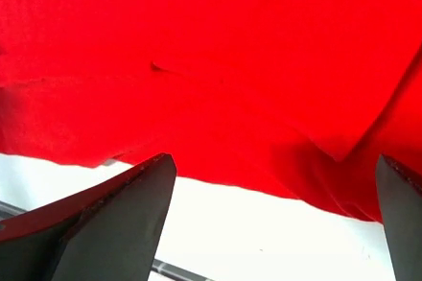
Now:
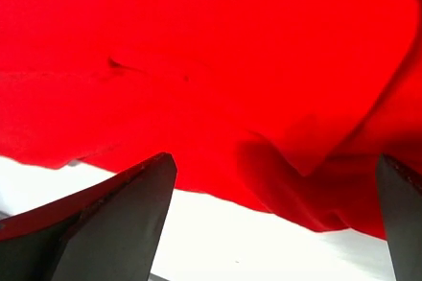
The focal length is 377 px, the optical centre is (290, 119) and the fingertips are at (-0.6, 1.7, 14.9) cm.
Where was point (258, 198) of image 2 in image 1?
[287, 188]
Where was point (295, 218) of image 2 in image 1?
[324, 204]
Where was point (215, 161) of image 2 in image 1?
[246, 155]
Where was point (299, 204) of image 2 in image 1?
[328, 192]
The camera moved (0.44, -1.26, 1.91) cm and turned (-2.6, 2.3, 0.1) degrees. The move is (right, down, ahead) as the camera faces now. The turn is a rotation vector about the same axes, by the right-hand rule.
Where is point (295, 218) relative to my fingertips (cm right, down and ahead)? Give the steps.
In image 1: (324, 204)
Lens distortion: small
Corrected for the turn = (324, 204) rotated by (2.6, -2.3, -0.1) degrees = (309, 186)
Disparity in y = 186 - 218 = -32 px
Pixels from centre = 186 - 119 = 67 px
Depth = (focal length * move down - pixels from centre * move ahead) / disparity = (377 * (-1.26) - 67 * 1.91) / (-32) = (-475.02 - 127.97) / (-32) = -602.99 / (-32) = 18.8 cm
Right of the camera = (x - centre x) * depth / focal length = (295 - 290) * 18.8 / 377 = 0.2 cm
Down from the camera = (y - centre y) * depth / focal length = (218 - 119) * 18.8 / 377 = 4.9 cm
Offset = (right, down, depth) - fingertips = (0.2, 4.9, 18.8) - (-0.6, 1.7, 14.9) = (0.8, 3.2, 3.9) cm
Would the fingertips close on that exact spot? no
